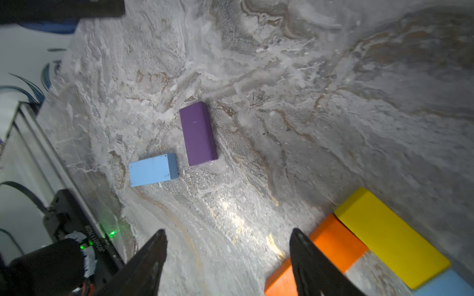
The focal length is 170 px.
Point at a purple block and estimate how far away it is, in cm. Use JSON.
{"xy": [200, 142], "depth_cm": 17.6}
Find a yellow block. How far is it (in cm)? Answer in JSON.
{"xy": [413, 259], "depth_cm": 11.5}
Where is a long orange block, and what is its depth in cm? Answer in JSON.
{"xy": [341, 247], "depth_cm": 13.0}
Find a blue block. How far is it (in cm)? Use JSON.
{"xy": [153, 170], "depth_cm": 19.4}
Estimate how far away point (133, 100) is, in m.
0.230
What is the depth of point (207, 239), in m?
0.183
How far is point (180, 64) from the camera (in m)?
0.205
